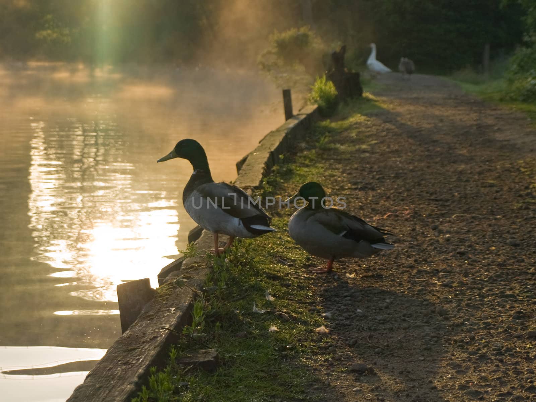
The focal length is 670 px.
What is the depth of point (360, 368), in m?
3.590
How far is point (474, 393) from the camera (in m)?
3.320
